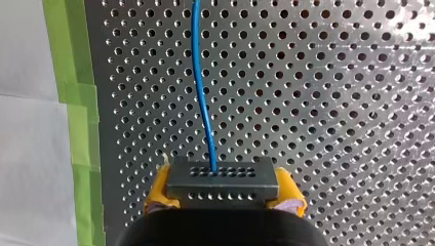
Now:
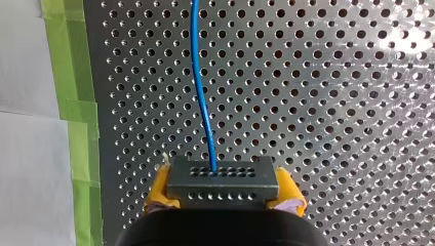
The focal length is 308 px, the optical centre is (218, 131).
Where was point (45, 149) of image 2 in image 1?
[45, 133]
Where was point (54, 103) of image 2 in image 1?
[53, 86]
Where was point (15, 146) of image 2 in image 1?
[15, 130]
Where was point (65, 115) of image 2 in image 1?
[64, 98]
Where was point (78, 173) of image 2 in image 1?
[78, 158]
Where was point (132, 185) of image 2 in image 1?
[133, 169]
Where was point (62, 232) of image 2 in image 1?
[62, 216]
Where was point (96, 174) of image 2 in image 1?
[97, 159]
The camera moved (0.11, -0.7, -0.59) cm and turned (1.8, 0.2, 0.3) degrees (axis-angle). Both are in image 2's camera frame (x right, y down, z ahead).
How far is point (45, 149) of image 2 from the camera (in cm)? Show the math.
In image 1: (45, 133)
Lens distortion: small
With the camera's turn undone = (45, 133) rotated by (-1.8, -0.2, -0.3) degrees = (43, 144)
Shift in y = 144 - 149 = -5 px, too small to triangulate
Depth ~ 40.7 cm
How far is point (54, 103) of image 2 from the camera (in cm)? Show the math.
In image 1: (53, 86)
Lens distortion: small
With the camera's turn undone = (53, 86) rotated by (-1.8, -0.2, -0.3) degrees = (52, 97)
Shift in y = 97 - 103 = -6 px, too small to triangulate
Depth ~ 38.3 cm
